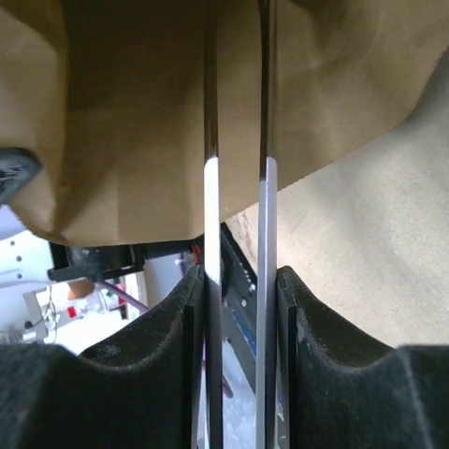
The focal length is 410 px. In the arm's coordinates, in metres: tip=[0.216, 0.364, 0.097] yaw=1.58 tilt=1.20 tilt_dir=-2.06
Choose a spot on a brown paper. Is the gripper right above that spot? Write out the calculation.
Brown paper: pixel (31, 81)
Going straight down, the gripper lands at: (416, 233)
Gap right in the image ≈ -0.059 m
Gap up in the image ≈ 0.066 m
Image right, in the arm's axes = (cos(yaw), sin(yaw)) = (cos(1.58), sin(1.58)) = (-0.009, 1.000)
Image up, in the arm's axes = (-sin(yaw), cos(yaw)) = (-1.000, -0.009)
Move = gap right · image right + gap up · image up = -0.059 · (-0.009, 1.000) + 0.066 · (-1.000, -0.009) = (-0.065, -0.060) m
New position = tip + move = (0.216, 0.364) + (-0.065, -0.060) = (0.151, 0.304) m
Length of the move = √((-0.065)² + (-0.060)²) = 0.088 m
Lined up (within 0.02 m)? 0.088 ≥ 0.02, so no
